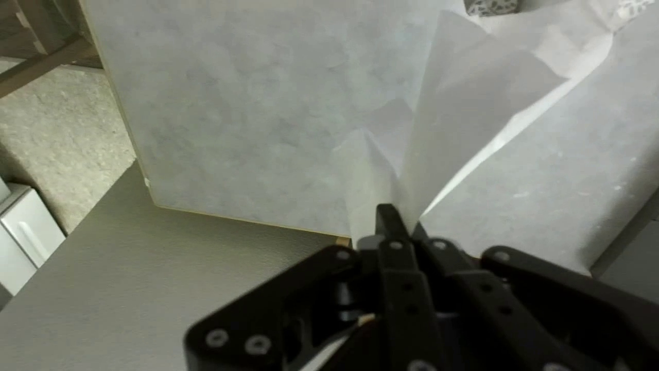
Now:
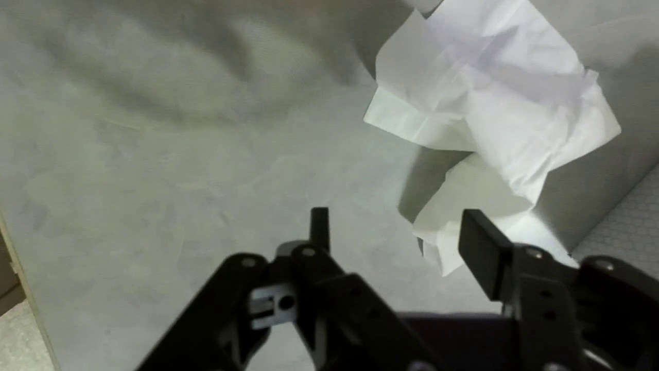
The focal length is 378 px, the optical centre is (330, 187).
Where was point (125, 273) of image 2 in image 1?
out of view
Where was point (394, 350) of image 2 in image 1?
on the gripper
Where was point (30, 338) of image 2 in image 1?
[79, 136]
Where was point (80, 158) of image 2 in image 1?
out of view
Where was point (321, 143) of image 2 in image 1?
out of view
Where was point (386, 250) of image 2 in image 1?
out of view
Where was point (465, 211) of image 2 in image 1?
on the gripper
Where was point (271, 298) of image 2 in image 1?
on the gripper
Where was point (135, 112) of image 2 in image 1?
out of view
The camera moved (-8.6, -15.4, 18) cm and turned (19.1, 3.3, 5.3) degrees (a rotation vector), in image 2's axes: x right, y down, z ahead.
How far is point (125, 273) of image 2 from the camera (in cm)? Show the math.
Same point in image 1: out of view, so can't triangulate
Depth ≈ 35.5 cm
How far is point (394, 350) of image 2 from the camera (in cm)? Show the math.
Same point in image 1: it moves with the camera, so can't triangulate
Depth ≈ 7.3 cm
